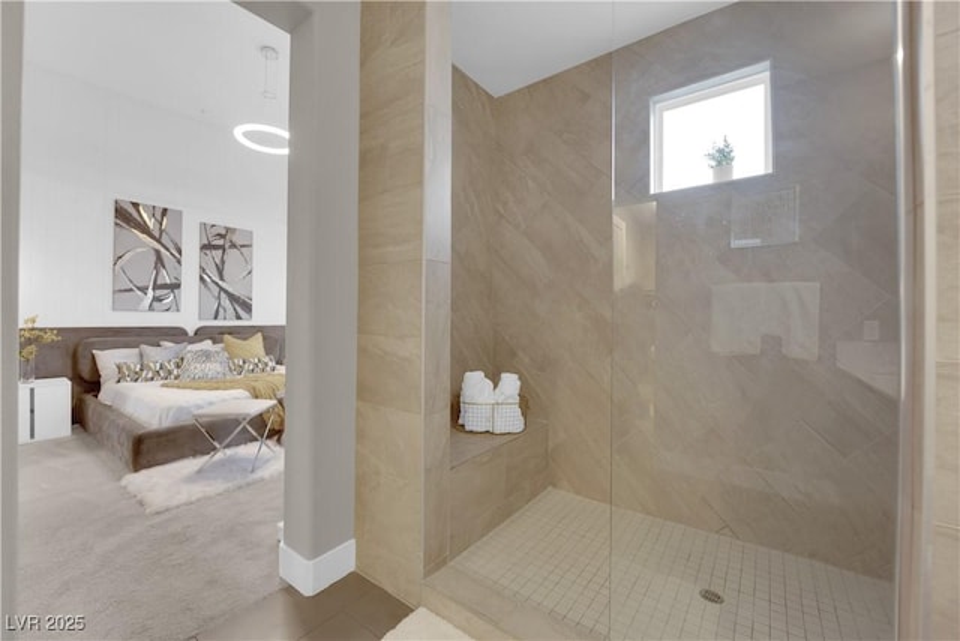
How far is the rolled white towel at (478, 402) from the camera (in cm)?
245.1
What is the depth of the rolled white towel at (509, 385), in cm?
249.0
